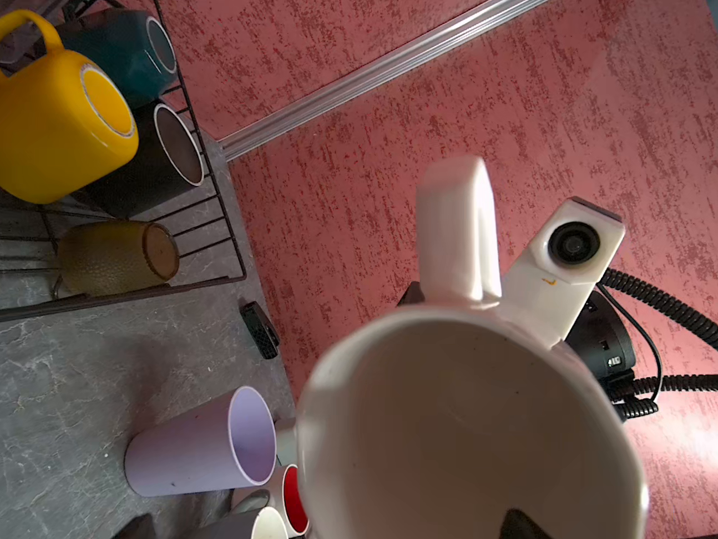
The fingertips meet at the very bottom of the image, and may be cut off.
1. Give me the fingertip distance to the black mug at 150,161. Measure in centimetres. Answer in a sentence.
The separation between the fingertips and the black mug at 150,161 measures 37.5cm.
2. Give me the fingertip distance to the yellow mug at 40,120. Measure in centimetres. Answer in a sentence.
The separation between the fingertips and the yellow mug at 40,120 measures 33.2cm.
3. Give me the fingertip distance to the teal mug at 121,51. Measure in centimetres. Answer in a sentence.
The separation between the fingertips and the teal mug at 121,51 measures 43.3cm.
